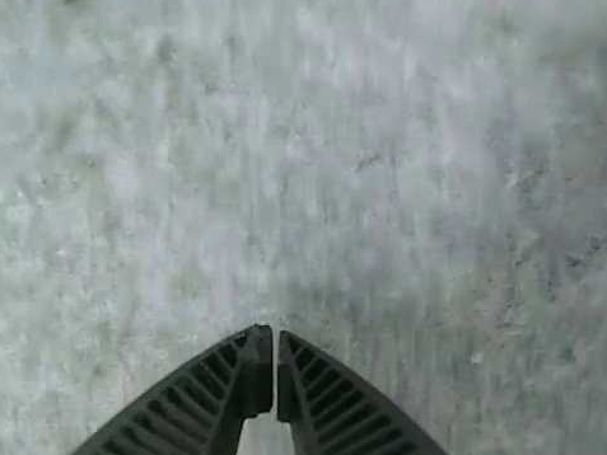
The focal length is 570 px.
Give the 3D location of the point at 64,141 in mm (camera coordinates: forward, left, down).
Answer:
(149, 61, -22)

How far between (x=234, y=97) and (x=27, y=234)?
6.3cm

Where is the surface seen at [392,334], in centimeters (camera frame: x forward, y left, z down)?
(13.7, -2.1, 2.6)

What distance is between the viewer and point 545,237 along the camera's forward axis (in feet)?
0.45

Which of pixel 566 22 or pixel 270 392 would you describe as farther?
pixel 566 22

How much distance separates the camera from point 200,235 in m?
0.14

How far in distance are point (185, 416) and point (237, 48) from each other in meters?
0.09

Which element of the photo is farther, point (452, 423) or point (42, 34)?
point (42, 34)

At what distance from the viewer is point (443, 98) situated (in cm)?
14.5

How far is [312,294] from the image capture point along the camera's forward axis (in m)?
0.14

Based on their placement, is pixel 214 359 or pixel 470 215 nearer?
pixel 214 359

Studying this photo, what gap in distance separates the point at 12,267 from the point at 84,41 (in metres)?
0.06

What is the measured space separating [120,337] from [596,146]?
0.13 metres

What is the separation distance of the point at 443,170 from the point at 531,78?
0.03 metres

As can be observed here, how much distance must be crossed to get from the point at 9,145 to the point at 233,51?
0.205ft

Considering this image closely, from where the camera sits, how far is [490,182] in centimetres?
14.1

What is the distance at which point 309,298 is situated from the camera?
5.48 inches

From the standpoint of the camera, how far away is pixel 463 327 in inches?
5.36

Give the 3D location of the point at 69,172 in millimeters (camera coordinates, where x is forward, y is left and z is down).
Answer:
(148, 60, -14)

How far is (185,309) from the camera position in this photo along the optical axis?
0.462 ft

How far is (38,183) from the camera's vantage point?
148 millimetres
